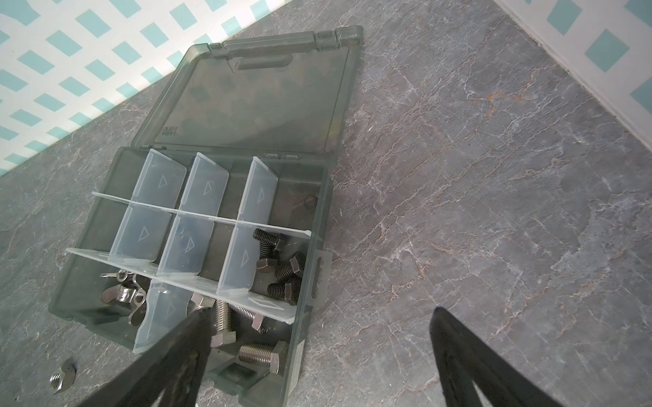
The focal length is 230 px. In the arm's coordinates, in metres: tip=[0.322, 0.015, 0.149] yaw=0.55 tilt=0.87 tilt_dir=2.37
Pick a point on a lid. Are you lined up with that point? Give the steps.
Lid: at (256, 96)
Spot straight below the gripper: (359, 304)
Error right in the image ≈ -0.129 m
Error up in the image ≈ 0.258 m
Image right, in the arm's axes = (cos(yaw), sin(yaw)) = (cos(0.55), sin(0.55)) = (0.853, 0.523)
Image up, in the arm's axes = (-sin(yaw), cos(yaw)) = (-0.523, 0.853)
Move = error right * image right + error up * image up = -0.129 * (0.853, 0.523) + 0.258 * (-0.523, 0.853) = (-0.245, 0.153) m
Goal = tip + move = (0.322, 0.015) + (-0.245, 0.153) = (0.077, 0.168) m
Distance to move = sqrt((-0.245)^2 + 0.153^2) = 0.289 m
Lined up (within 0.02 m)? 0.289 >= 0.02, so no
